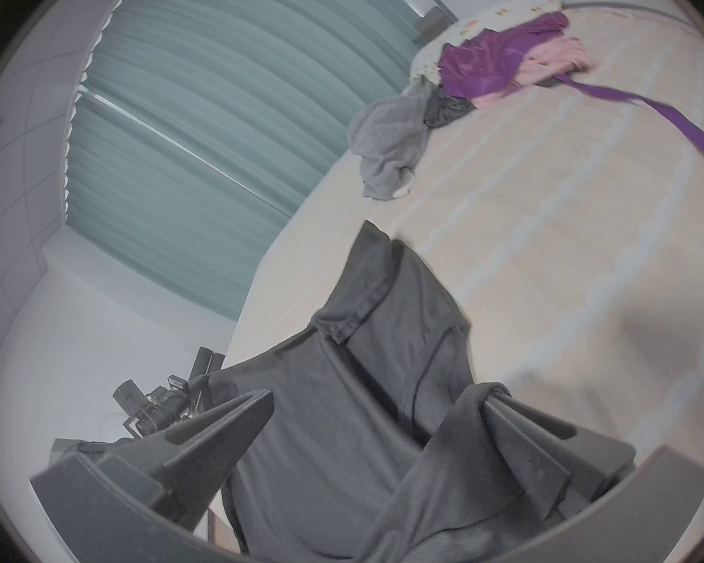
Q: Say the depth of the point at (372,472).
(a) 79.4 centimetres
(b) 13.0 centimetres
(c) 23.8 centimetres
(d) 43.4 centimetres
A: b
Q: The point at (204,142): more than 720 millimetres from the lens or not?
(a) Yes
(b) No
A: a
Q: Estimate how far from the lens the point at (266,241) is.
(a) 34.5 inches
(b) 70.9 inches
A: b
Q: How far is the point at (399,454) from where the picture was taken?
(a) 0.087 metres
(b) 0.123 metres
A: b
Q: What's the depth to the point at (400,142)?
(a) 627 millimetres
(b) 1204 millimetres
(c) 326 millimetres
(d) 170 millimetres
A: c
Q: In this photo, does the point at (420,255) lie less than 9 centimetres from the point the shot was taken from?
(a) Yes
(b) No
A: b
